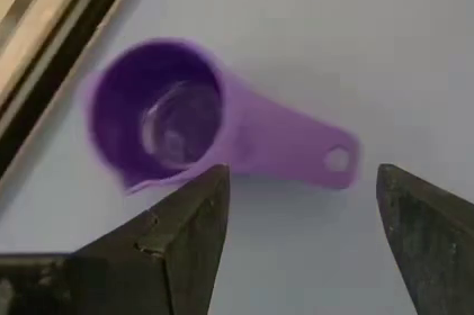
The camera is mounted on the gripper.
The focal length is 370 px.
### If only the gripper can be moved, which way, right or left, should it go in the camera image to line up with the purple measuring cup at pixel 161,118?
Left

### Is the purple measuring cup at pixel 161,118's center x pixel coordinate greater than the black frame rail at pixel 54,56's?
Yes

